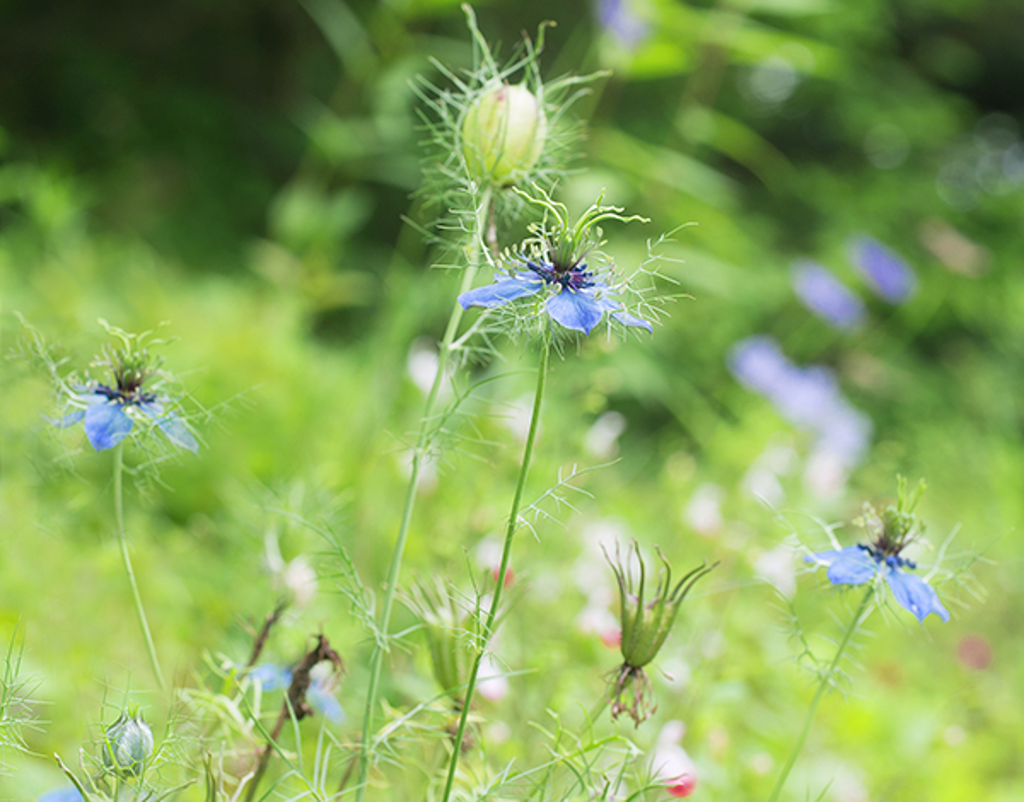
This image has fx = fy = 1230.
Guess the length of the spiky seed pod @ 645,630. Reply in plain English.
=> Probably 38 mm.
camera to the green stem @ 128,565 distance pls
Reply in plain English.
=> It's roughly 286 mm from the lens.
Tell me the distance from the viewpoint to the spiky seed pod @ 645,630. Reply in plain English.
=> Somewhere near 279 mm.
